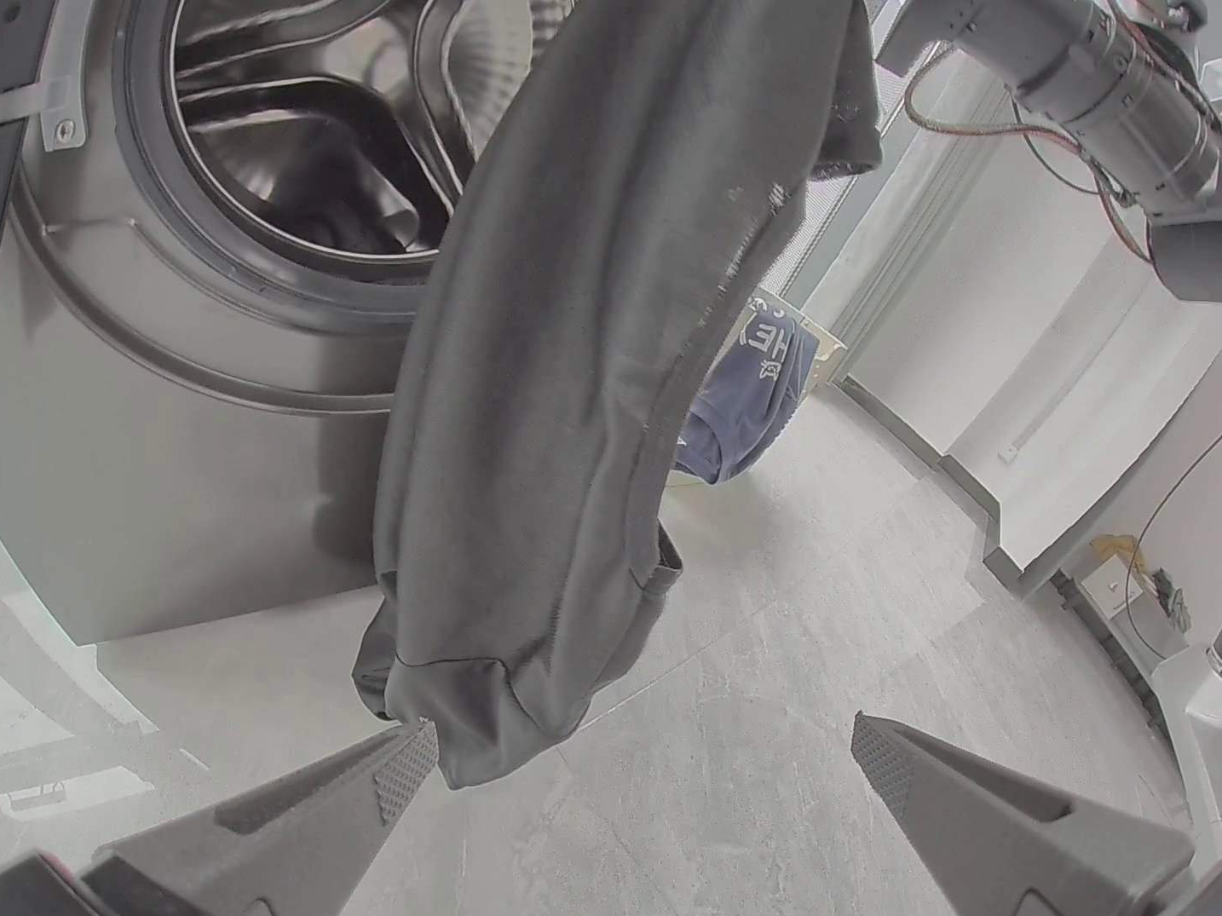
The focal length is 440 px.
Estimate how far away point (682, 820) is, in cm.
39.3
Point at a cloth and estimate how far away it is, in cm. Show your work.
Position in the image: (746, 402)
Endpoints: (702, 478), (795, 319)
Size in pixels = sqrt((795 - 702)^2 + (478 - 319)^2) = 184 px
Real size: about 27.1 cm
Distance = focal length * real size / size in pixels = 440 * 27.1 / 184 = 64.8 cm
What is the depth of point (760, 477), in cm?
107.1
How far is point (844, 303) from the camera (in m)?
1.589
